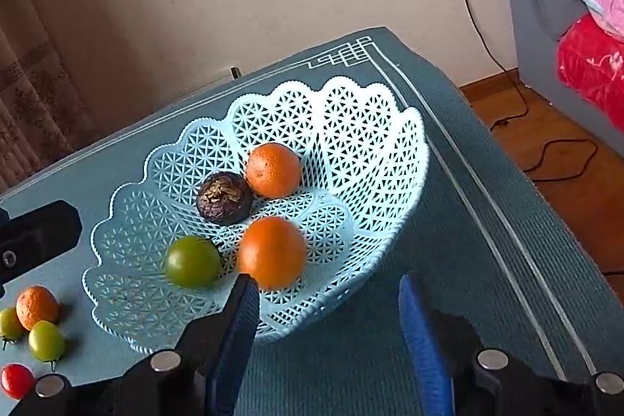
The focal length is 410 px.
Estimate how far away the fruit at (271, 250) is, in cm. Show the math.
Physical size ≈ 3.8 cm
Edge pixels: (246, 229), (299, 275)
Apparent size = √((299 - 246)² + (275 - 229)²) = 70 px
Depth = focal length · physical size / apparent size = 410 · 3.8 / 70 = 22.3 cm
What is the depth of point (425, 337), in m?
0.09
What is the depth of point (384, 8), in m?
1.40
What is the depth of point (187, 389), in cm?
7.1
